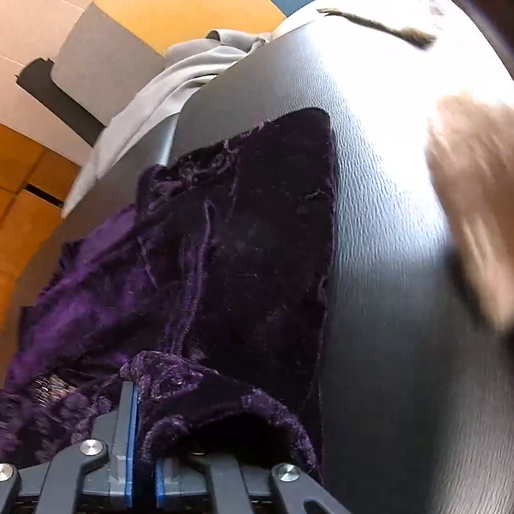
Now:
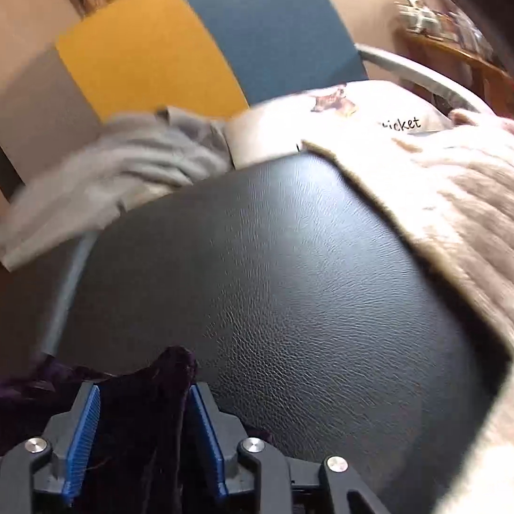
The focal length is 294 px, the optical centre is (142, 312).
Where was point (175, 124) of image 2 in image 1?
[226, 41]
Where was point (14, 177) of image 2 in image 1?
[93, 122]
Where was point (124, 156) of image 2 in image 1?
[188, 73]
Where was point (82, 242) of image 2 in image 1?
[168, 121]
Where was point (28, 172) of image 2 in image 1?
[106, 116]
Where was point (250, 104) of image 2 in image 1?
[286, 15]
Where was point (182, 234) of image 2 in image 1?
[243, 81]
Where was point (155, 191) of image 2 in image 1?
hidden
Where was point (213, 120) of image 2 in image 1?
[260, 34]
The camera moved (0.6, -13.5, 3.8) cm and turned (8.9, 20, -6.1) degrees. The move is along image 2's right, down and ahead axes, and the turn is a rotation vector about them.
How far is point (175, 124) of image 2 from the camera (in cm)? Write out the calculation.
Match in image 1: (226, 41)
Lens distortion: too large to triangulate
Depth by eye ≈ 58.1 cm
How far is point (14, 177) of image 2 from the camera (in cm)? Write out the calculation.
Match in image 1: (93, 122)
Lens distortion: too large to triangulate
Depth by eye ≈ 92.5 cm
